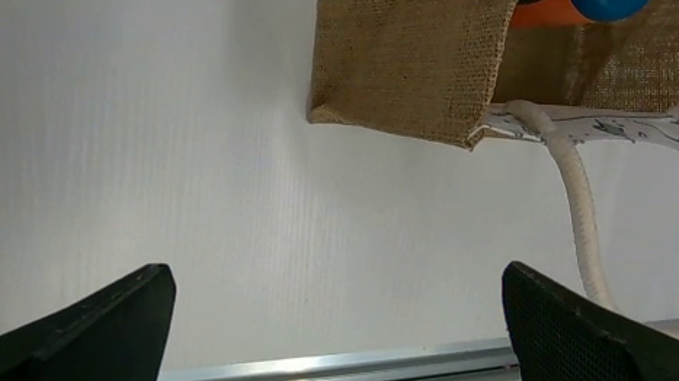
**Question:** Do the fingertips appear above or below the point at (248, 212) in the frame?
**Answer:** Below

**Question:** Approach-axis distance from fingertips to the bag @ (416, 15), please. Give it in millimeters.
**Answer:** 159 mm

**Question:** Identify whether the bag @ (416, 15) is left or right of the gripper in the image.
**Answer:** Right

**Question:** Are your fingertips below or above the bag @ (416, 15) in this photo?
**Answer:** Below

